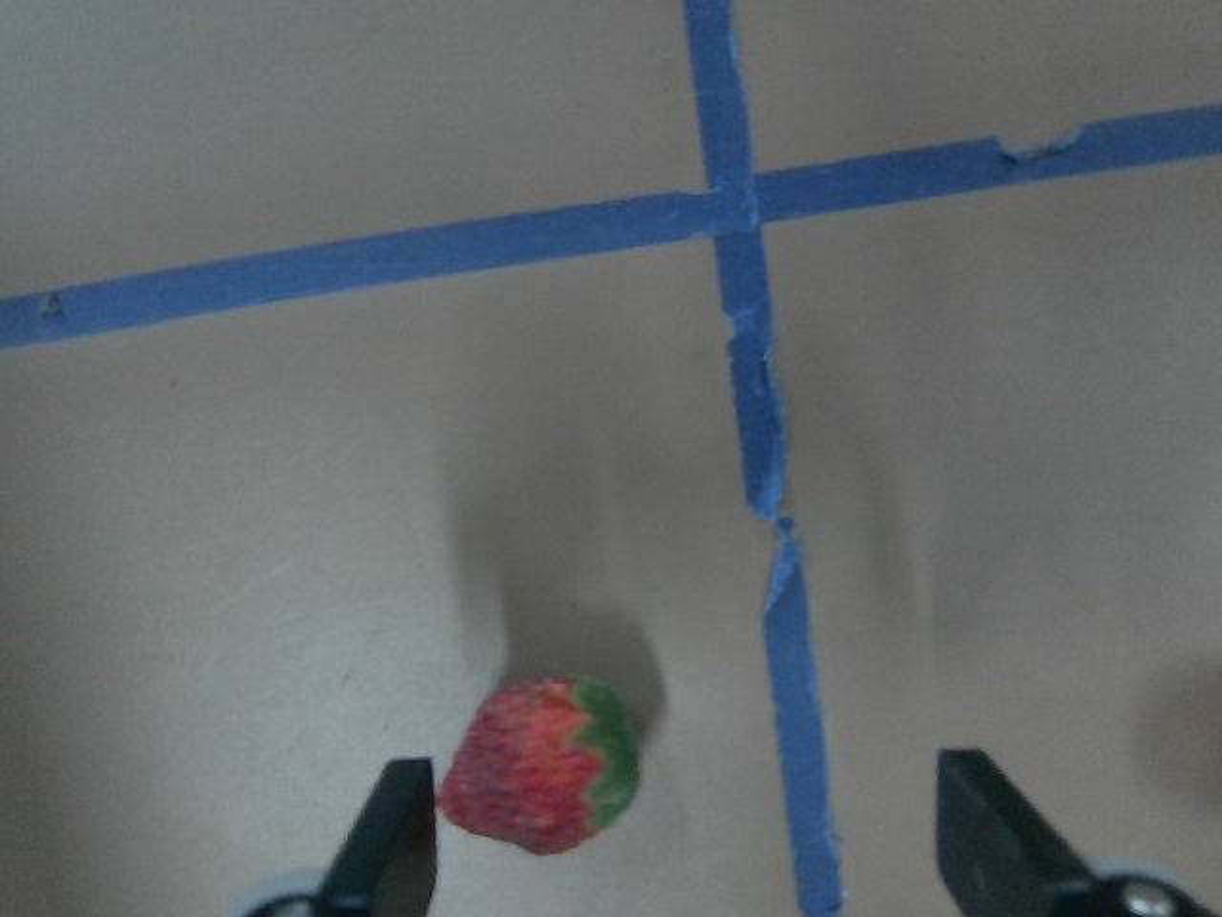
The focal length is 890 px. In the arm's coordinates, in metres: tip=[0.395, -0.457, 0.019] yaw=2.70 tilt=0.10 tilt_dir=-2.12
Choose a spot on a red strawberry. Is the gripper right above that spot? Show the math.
Red strawberry: at (545, 772)
Where the gripper would land: (671, 735)
Offset right in the image ≈ -0.025 m
Offset up in the image ≈ 0.003 m
Image right, in the arm's axes = (cos(yaw), sin(yaw)) = (cos(2.70), sin(2.70)) = (-0.904, 0.427)
Image up, in the arm's axes = (-sin(yaw), cos(yaw)) = (-0.427, -0.904)
Move = offset right × image right + offset up × image up = -0.025 × (-0.904, 0.427) + 0.003 × (-0.427, -0.904) = (0.021, -0.013) m
New position = tip + move = (0.395, -0.457) + (0.021, -0.013) = (0.416, -0.470) m
Length of the move = √(0.021² + (-0.013)²) = 0.025 m
Lined up (within 0.02 m)? 0.025 ≥ 0.02, so no
